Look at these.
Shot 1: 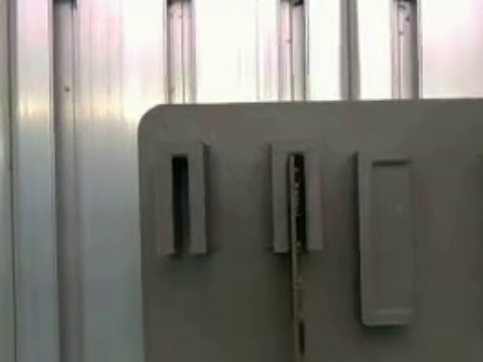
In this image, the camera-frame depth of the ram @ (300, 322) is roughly 238 mm.
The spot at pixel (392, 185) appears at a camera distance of 236 mm.
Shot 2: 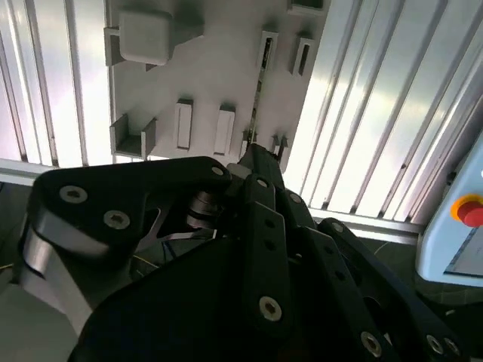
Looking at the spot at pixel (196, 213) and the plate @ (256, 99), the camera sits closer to the spot at pixel (196, 213).
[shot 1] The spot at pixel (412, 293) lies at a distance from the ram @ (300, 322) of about 39 mm.
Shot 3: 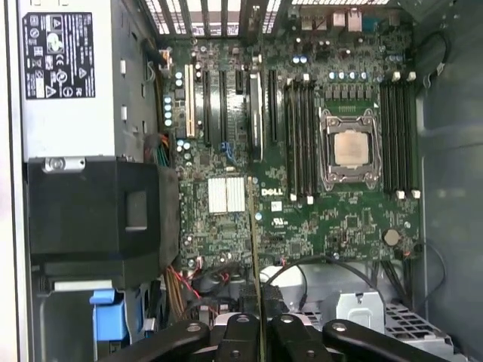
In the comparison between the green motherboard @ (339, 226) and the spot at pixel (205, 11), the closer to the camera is the spot at pixel (205, 11).
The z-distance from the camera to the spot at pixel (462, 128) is 314 mm.
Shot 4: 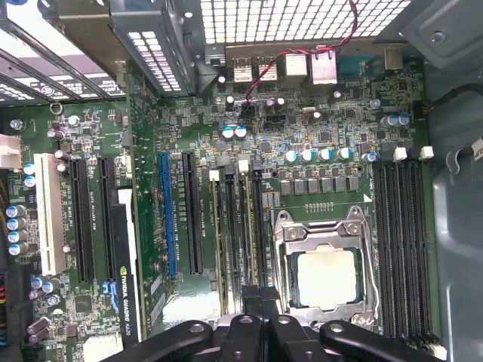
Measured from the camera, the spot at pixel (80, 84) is 191 mm away.
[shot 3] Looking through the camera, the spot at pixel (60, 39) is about 219 mm away.
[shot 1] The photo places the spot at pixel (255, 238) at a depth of 245 mm.
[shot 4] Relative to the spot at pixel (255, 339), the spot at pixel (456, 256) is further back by 115 mm.
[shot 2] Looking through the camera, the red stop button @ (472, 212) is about 327 mm away.
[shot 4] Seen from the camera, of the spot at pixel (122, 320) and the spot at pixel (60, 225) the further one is the spot at pixel (60, 225).
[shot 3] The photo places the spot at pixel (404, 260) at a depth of 392 mm.
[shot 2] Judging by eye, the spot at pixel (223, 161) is 361 mm from the camera.
